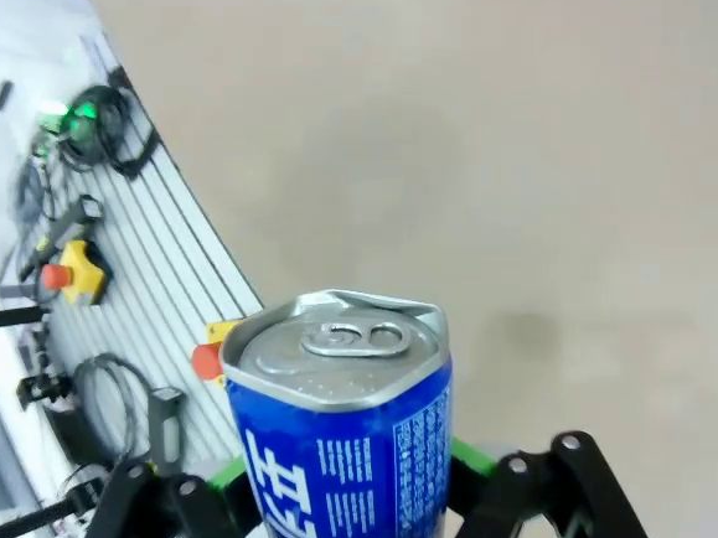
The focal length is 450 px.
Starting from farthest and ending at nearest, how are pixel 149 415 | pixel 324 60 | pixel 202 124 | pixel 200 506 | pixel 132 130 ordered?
pixel 132 130 → pixel 149 415 → pixel 202 124 → pixel 324 60 → pixel 200 506

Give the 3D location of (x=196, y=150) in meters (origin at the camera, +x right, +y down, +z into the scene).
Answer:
(-0.144, -0.105, 0.368)

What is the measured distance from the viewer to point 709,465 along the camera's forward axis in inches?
8.30

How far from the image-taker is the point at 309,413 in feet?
0.27

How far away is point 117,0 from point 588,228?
22.49 inches

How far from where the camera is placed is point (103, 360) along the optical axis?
0.64 m

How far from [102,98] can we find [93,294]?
1.035 feet

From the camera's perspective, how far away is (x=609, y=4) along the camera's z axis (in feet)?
0.75

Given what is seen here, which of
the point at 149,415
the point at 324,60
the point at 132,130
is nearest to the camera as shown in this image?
the point at 324,60

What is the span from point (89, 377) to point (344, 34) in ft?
2.23

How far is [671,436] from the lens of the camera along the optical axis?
225 mm

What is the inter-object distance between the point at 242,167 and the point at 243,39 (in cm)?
11.9

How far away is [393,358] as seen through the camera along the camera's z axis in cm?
9.4

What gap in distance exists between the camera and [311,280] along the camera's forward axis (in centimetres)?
32.6

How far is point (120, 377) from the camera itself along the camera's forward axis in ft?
2.05

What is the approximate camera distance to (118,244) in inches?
24.16

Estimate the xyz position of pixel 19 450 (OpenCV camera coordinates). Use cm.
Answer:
(-67.2, 35.7, 64.2)

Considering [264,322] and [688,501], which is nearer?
[264,322]

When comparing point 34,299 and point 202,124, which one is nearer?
point 202,124

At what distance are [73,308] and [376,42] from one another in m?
0.67

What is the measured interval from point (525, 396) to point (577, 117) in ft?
0.59

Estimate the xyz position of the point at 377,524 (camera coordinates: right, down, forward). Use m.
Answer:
(0.004, 0.058, 0.089)

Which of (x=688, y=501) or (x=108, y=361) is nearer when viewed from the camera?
(x=688, y=501)
